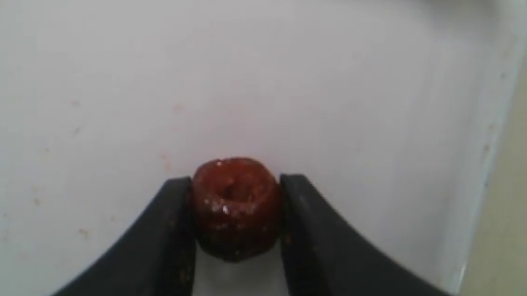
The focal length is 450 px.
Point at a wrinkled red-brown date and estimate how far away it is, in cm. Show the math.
Location: (235, 192)
Edge pixels: (236, 157), (236, 261)
Size in pixels = 261 - 157 = 104 px
Actual size ≈ 2.4 cm
Depth = focal length × actual size / size in pixels = 450 × 2.4 / 104 = 10.4 cm
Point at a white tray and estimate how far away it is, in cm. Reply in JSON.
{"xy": [131, 36], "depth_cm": 11.9}
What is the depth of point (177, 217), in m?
0.10
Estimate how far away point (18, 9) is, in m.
0.12
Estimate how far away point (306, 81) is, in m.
0.12
